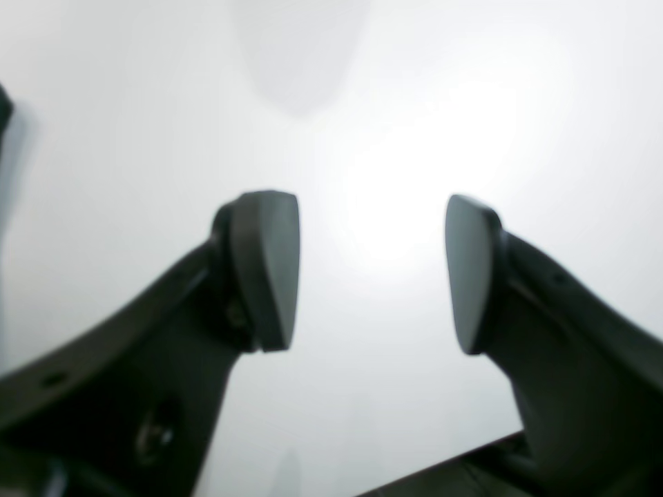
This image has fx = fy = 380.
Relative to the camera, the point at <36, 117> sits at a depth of 23.1 centimetres.
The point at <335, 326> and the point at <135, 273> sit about 12.0 centimetres from each other.
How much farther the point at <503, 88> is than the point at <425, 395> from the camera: 7.1 centimetres.
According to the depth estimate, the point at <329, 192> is 26.4 centimetres from the camera.
